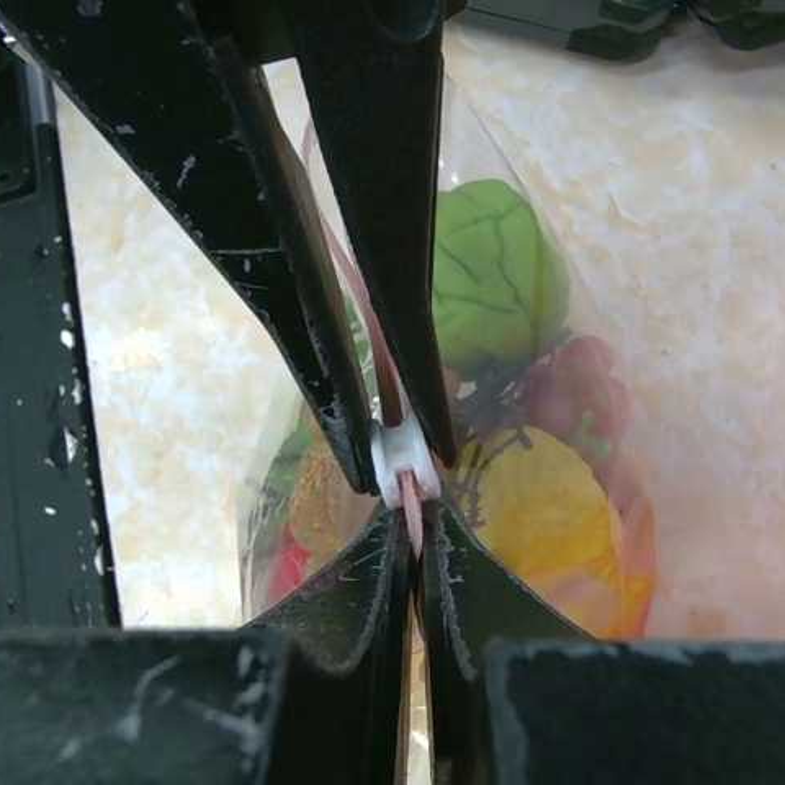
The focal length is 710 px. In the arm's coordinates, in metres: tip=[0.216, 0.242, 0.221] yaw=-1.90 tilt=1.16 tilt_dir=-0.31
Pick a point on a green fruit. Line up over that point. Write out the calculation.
Green fruit: pixel (489, 270)
Going straight down, the gripper lands at: (419, 494)
Gap right in the picture ≈ 0.019 m
Gap up in the picture ≈ 0.092 m
Picture right, in the arm's axes = (cos(yaw), sin(yaw)) = (cos(-1.90), sin(-1.90)) = (-0.323, -0.946)
Picture up, in the arm's axes = (-sin(yaw), cos(yaw)) = (0.946, -0.323)
Move = gap right × picture right + gap up × picture up = 0.019 × (-0.323, -0.946) + 0.092 × (0.946, -0.323) = (0.081, -0.048) m
Goal = tip + move = (0.216, 0.242) + (0.081, -0.048) = (0.297, 0.194) m
Distance to move = √(0.081² + (-0.048)²) = 0.094 m
Lined up already (within 0.02 m)? 0.094 ≥ 0.02, so no
